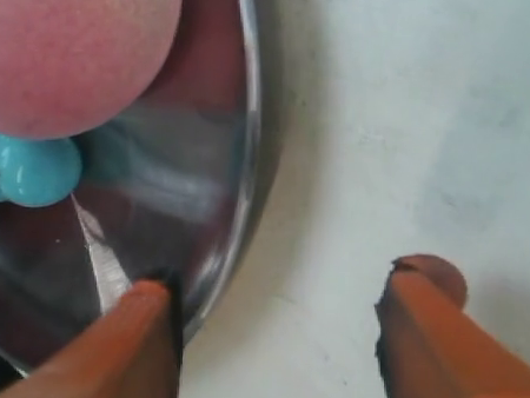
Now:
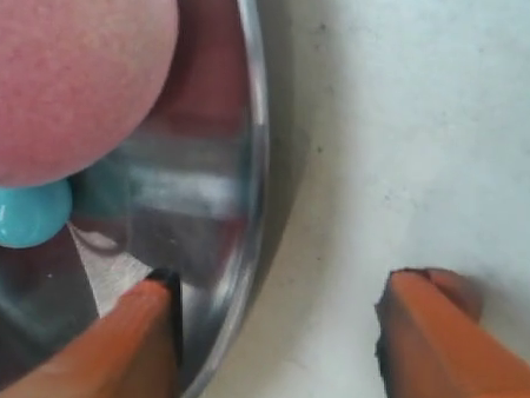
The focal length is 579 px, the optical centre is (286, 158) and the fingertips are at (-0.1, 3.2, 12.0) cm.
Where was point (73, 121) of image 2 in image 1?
[96, 72]
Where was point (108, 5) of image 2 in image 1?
out of view
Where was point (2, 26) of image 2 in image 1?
out of view
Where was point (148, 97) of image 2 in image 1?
[157, 58]
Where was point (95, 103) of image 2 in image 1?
[115, 57]
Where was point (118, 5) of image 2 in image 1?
out of view
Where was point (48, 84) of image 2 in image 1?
[76, 37]
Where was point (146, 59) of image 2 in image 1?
[156, 23]
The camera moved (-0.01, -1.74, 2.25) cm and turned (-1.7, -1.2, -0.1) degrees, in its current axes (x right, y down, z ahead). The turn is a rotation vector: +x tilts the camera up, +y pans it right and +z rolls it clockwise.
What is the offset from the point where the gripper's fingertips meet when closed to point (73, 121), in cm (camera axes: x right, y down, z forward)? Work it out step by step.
Same point in image 1: (96, 72)
Lens distortion: small
Corrected for the turn = (96, 72) rotated by (1.7, 1.2, 0.1) degrees = (109, 55)
Disparity in y = 55 - 121 = -66 px
Pixels from centre = 55 - 158 = -103 px
Depth = (focal length · move down - pixels from centre · move ahead) / disparity = (579 · (-1.74) - (-103) · 2.25) / (-66) = (-1007.46 - (-231.75)) / (-66) = -775.71 / (-66) = 11.8 cm
Right of the camera = (x - centre x) · depth / focal length = (73 - 286) · 11.8 / 579 = -4.3 cm
Down from the camera = (y - centre y) · depth / focal length = (121 - 158) · 11.8 / 579 = -0.8 cm
From the fingertips = (right, down, depth) - fingertips = (-4.3, -0.8, 11.8) - (-0.1, 3.2, 12.0) = (-4.2, -4.0, -0.2) cm
Between the fingers? no
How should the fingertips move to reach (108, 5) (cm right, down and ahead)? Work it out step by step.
Same point in image 1: out of view, so can't triangulate
Depth by eye ≈ 11.3 cm
Right of the camera = (x - centre x) · depth / focal length = (108 - 286) · 11.3 / 579 = -3.5 cm
Down from the camera = (y - centre y) · depth / focal length = (5 - 158) · 11.3 / 579 = -3.0 cm
From the fingertips = (right, down, depth) - fingertips = (-3.5, -3.0, 11.3) - (-0.1, 3.2, 12.0) = (-3.4, -6.2, -0.7) cm
Between the fingers? no
